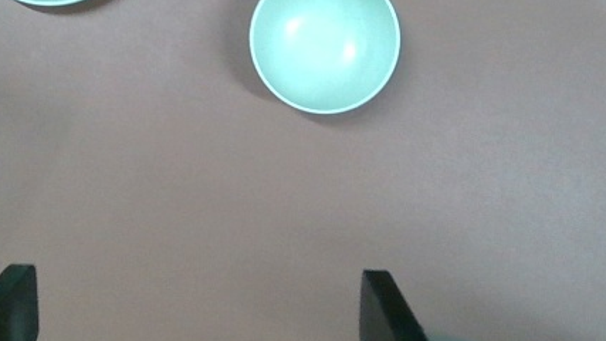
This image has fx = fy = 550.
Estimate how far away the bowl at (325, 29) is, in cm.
49.8
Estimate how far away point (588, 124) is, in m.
0.54
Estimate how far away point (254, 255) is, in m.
0.55
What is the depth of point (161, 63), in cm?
55.6
